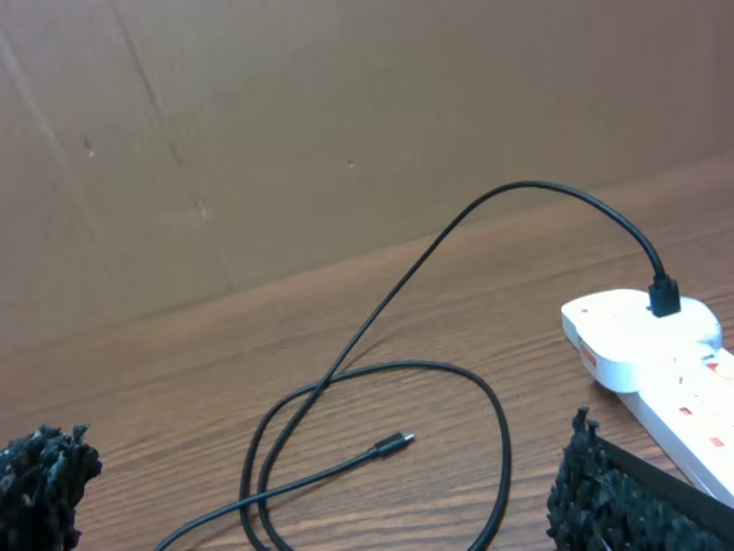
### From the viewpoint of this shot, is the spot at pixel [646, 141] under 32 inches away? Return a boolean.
True

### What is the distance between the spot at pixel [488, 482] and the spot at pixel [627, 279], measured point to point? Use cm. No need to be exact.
24 centimetres

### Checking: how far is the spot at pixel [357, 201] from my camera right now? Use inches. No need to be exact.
24 inches

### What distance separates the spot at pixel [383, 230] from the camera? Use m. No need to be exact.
0.64 metres

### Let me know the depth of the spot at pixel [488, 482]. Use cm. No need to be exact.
30 centimetres

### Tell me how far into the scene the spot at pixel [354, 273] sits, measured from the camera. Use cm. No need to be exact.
60 centimetres

